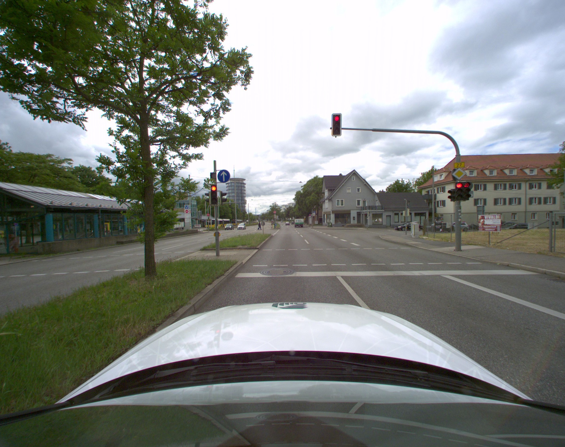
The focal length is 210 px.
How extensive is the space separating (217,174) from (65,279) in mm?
6090

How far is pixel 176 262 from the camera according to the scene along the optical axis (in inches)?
247

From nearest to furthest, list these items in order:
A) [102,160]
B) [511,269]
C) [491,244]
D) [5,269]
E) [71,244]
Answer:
[102,160] → [511,269] → [5,269] → [491,244] → [71,244]

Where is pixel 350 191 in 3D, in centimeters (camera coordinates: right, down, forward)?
(1379, -652, 4523)

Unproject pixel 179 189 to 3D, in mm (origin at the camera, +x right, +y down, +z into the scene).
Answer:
(-2869, -858, 5679)

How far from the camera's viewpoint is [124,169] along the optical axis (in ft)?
14.3

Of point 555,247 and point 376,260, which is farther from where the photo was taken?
point 555,247

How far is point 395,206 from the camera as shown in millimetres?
41412

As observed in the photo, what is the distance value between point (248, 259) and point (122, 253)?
902cm

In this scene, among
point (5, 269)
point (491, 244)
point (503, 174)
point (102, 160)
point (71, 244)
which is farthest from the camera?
point (503, 174)

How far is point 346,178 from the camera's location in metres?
44.6

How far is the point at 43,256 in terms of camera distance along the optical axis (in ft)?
40.3

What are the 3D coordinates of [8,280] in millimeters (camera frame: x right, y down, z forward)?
(-8705, 1794, 6617)

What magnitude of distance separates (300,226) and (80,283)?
159 ft

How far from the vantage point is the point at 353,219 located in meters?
45.3

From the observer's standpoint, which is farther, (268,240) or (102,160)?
(268,240)

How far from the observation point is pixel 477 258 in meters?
8.30

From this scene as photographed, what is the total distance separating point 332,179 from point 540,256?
143ft

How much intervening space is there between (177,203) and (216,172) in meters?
4.55

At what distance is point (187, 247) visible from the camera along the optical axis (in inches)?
536

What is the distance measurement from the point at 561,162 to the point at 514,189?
17313 mm

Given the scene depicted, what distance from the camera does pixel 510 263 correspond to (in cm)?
702

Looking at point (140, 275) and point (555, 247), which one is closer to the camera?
point (140, 275)
